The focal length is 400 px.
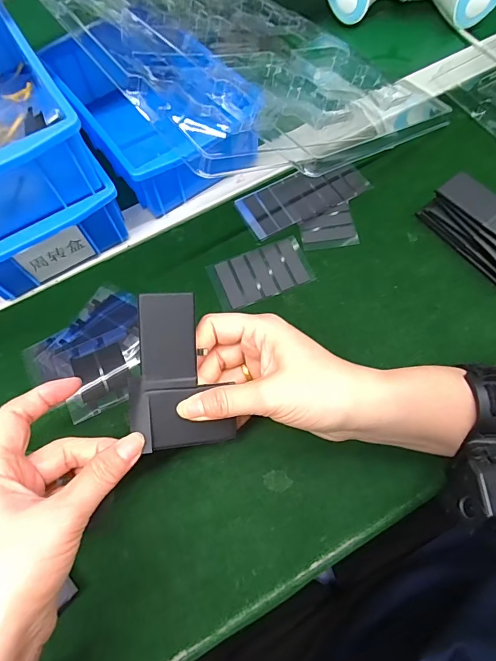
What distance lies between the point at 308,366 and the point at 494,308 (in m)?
0.196

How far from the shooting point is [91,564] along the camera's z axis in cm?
26.6

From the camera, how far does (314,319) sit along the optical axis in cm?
33.0

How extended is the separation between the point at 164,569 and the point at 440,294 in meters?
0.298

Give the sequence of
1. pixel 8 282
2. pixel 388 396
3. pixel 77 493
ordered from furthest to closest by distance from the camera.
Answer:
pixel 8 282 > pixel 388 396 > pixel 77 493

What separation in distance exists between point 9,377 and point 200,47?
33.9 centimetres

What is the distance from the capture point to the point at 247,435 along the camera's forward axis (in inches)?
11.66

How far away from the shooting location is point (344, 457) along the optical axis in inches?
11.27

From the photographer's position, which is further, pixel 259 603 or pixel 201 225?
pixel 201 225

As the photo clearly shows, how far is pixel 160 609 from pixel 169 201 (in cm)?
31.8

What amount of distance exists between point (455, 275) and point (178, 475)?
28.0 centimetres

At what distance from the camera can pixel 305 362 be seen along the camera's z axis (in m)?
0.233

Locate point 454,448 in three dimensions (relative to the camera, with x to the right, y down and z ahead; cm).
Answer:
(12.7, 7.2, 24.3)

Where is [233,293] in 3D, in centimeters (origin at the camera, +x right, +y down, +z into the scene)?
(-1.2, -3.2, 34.3)

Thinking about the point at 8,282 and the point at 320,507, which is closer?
the point at 320,507

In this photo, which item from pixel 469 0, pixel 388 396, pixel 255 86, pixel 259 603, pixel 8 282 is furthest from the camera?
pixel 469 0

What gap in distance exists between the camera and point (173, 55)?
1.204 feet

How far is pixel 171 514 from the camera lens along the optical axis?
27.6 cm

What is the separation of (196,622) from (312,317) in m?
0.229

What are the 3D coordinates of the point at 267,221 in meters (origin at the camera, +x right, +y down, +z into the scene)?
(0.018, -0.102, 0.370)

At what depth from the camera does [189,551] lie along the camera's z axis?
26.8cm

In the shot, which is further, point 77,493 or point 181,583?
point 181,583

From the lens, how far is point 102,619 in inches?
10.03
